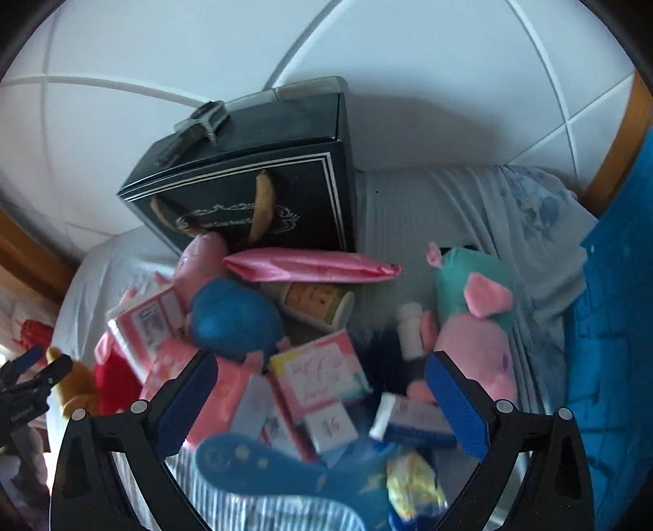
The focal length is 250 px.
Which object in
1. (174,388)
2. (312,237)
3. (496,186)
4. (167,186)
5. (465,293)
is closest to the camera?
(174,388)

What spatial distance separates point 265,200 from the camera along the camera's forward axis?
215 mm

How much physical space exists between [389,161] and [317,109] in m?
0.223

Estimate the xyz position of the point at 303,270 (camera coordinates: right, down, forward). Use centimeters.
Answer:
(-1.5, -0.7, 20.6)

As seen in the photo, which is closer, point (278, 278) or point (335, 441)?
point (335, 441)

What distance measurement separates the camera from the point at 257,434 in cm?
16.4

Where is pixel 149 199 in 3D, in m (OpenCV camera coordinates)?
(-0.193, -0.089, 0.223)

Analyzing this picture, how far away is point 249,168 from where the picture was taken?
19.1 cm

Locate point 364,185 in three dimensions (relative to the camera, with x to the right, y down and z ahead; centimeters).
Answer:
(6.6, -14.4, 36.6)

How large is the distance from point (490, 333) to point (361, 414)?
128 mm

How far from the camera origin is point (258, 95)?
0.234 meters

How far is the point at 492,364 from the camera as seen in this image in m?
0.150

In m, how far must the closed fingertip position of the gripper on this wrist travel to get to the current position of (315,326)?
0.113

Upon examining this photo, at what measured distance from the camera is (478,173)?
33.6 centimetres

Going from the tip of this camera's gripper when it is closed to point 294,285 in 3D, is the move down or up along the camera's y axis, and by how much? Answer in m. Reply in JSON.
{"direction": "up", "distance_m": 0.030}

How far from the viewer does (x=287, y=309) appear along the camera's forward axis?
25.2cm

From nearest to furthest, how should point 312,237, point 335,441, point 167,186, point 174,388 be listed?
point 174,388
point 335,441
point 167,186
point 312,237

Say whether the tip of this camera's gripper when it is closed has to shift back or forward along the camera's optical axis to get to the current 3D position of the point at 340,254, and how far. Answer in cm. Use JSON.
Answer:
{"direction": "forward", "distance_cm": 7.9}

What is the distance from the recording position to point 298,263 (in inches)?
8.13

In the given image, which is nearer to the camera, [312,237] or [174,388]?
[174,388]

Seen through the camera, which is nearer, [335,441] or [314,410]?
[335,441]

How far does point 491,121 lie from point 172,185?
0.460 metres

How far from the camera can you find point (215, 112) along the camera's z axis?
0.196 m

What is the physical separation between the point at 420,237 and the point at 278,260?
0.642 ft

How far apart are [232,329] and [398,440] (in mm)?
164

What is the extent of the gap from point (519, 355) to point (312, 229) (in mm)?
274

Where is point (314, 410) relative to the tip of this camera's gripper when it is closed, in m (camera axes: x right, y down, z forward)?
(-0.007, 0.072, 0.058)
